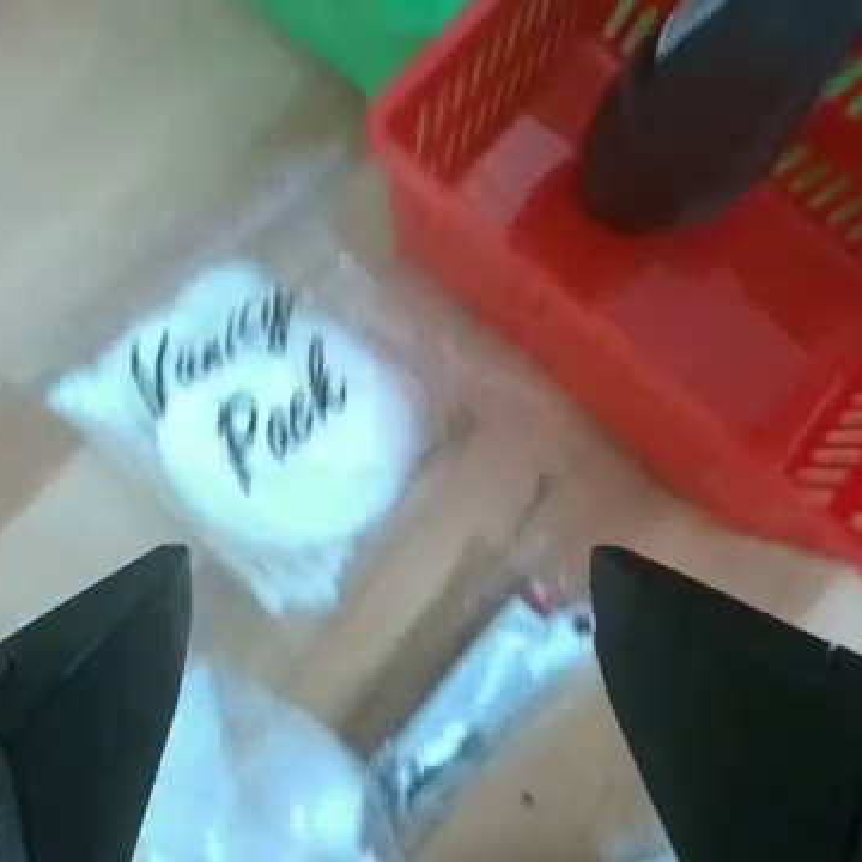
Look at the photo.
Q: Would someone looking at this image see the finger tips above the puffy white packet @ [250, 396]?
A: No.
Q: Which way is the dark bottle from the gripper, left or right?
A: Right!
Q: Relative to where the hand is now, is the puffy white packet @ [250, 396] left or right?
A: Left, that's it.
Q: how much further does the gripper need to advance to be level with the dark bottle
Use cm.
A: 7.5 cm along the approach axis.
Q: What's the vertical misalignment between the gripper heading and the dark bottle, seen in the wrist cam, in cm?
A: Nudge it 6.8 cm up.
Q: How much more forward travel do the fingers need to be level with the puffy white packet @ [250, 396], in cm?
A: Approximately 8.1 cm.
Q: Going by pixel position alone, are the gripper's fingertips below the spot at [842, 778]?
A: No.
